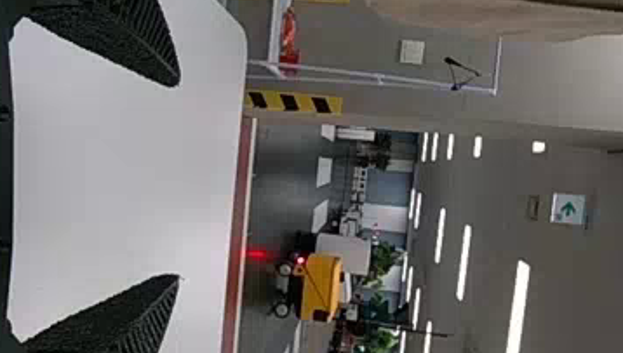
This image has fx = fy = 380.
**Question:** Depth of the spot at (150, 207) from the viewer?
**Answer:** 39.6 cm.

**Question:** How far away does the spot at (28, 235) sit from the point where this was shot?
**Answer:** The spot at (28, 235) sits about 26.2 cm away.

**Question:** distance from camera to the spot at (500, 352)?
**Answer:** That's 424.7 cm.

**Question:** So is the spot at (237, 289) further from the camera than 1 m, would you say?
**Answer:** yes

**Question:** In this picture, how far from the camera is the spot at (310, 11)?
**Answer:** It's roughly 215.6 cm from the lens.

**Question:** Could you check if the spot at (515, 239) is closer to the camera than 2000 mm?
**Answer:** no

